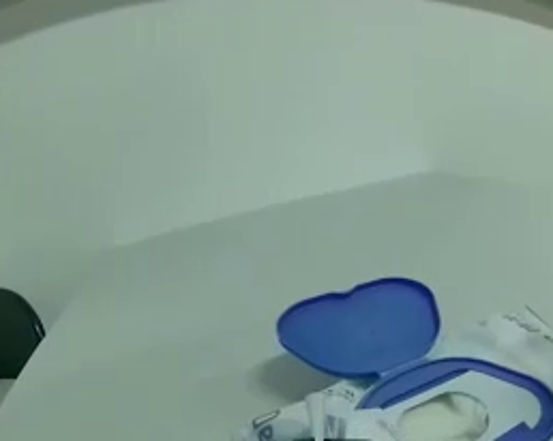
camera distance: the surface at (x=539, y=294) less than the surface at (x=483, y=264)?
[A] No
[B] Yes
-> [B] Yes
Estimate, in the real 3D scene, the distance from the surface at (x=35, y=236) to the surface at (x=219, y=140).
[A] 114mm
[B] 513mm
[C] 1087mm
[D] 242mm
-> [B] 513mm
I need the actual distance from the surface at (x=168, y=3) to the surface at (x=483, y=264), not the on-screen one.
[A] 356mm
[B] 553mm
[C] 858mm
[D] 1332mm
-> [C] 858mm
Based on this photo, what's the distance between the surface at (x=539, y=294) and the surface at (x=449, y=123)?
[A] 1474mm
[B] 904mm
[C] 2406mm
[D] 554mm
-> [B] 904mm
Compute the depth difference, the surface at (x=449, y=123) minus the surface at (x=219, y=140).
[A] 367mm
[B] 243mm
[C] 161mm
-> [C] 161mm
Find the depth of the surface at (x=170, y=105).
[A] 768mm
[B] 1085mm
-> [A] 768mm
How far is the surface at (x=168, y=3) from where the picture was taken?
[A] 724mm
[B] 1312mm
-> [A] 724mm
